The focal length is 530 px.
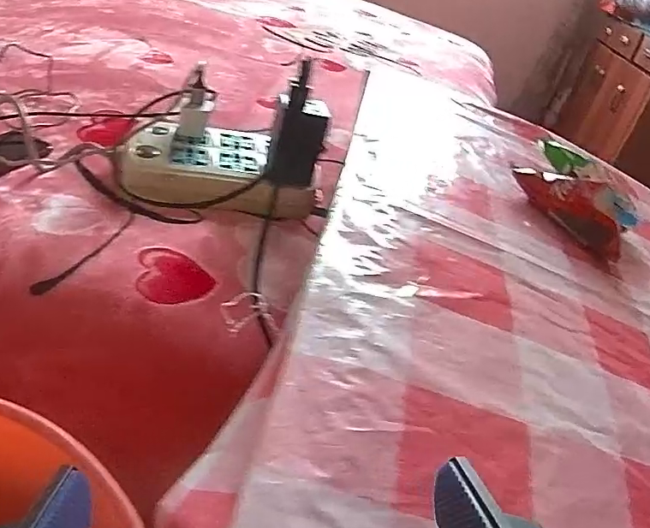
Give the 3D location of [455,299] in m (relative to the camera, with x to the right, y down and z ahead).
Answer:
(0.064, 0.017, 0.253)

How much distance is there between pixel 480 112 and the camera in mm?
536

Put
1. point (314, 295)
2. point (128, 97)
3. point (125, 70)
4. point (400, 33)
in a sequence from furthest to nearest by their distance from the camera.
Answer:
point (400, 33) → point (125, 70) → point (128, 97) → point (314, 295)

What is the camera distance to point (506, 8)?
235.0 cm

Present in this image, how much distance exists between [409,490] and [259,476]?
5.1 cm

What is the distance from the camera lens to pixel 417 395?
7.68 inches

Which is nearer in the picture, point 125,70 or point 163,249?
point 163,249

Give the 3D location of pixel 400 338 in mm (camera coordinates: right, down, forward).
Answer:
(32, 31, 218)

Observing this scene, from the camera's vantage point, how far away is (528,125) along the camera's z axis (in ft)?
1.862

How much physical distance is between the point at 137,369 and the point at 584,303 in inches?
10.68

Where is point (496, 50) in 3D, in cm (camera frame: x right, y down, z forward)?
(90.3, -112.3, 247.9)

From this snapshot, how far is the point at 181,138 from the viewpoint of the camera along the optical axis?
1.489 feet

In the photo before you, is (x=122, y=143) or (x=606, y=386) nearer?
(x=606, y=386)

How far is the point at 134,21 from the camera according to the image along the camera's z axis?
2.711ft

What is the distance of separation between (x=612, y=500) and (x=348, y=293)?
149mm

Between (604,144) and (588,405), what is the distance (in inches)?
71.92

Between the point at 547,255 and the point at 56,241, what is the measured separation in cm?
33.4

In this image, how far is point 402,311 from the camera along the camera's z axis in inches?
9.15

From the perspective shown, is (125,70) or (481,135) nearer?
(481,135)

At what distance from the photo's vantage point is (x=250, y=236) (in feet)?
1.318

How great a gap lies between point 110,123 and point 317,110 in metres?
0.245

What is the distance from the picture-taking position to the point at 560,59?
92.28 inches

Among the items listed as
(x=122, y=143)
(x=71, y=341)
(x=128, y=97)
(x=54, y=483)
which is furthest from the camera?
(x=128, y=97)
